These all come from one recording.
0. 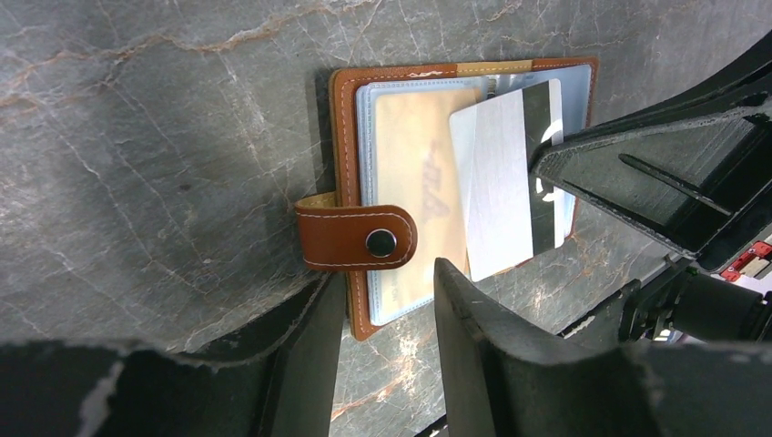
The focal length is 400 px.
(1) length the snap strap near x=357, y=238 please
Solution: Approximately 1.5 inches
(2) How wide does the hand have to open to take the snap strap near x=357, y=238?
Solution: Approximately 0.8 inches
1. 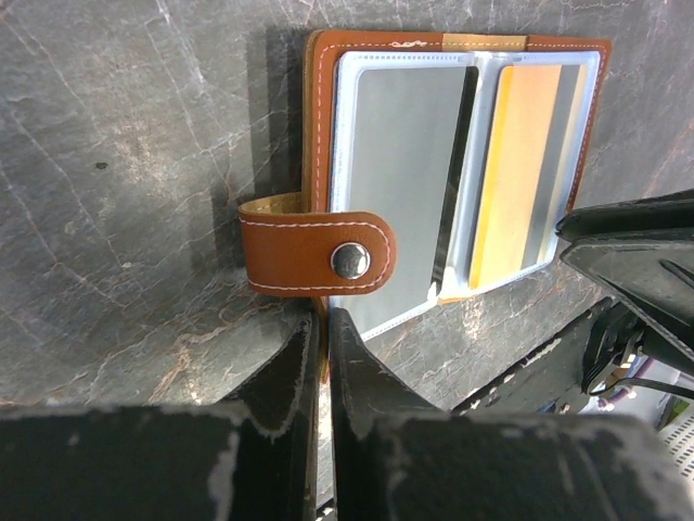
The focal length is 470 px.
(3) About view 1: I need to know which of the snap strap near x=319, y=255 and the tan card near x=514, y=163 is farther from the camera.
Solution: The tan card
